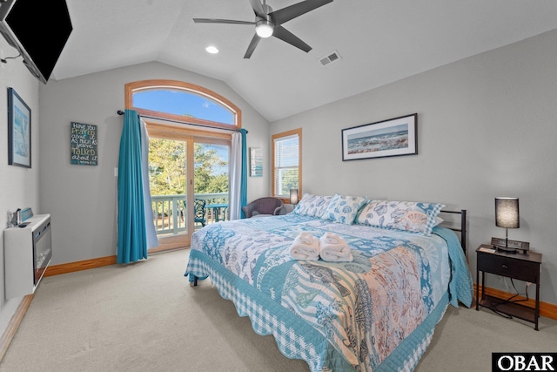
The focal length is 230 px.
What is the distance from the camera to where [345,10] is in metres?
2.54

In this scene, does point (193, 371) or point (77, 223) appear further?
point (77, 223)

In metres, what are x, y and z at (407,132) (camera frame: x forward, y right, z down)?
(3.08, 1.71, -0.70)

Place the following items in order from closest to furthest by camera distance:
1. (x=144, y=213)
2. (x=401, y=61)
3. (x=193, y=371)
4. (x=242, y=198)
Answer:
(x=193, y=371)
(x=401, y=61)
(x=144, y=213)
(x=242, y=198)

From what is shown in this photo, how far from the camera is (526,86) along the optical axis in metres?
2.25

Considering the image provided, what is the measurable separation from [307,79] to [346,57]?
79 cm

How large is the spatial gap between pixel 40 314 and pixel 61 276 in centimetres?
109

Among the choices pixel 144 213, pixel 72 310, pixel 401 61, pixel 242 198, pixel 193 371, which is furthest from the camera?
pixel 242 198

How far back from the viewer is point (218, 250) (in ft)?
7.43

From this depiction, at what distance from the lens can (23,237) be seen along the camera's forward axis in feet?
6.21

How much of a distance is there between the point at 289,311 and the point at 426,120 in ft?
9.29

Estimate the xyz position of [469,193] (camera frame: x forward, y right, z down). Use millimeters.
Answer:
(2604, 2135, 88)

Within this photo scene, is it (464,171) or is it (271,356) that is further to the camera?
(464,171)

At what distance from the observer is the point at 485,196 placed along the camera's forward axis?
2.50 meters

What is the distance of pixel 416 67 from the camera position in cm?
292

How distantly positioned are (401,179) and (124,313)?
11.6ft

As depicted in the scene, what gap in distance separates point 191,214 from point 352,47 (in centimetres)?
376

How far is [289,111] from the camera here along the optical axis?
15.6 feet

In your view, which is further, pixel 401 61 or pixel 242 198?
pixel 242 198

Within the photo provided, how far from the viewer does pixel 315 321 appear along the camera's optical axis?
1233 mm

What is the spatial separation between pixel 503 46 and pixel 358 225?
236 centimetres

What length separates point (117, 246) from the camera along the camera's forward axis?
11.7 feet

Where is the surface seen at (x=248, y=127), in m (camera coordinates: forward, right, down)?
(5.03, -0.65, -1.26)
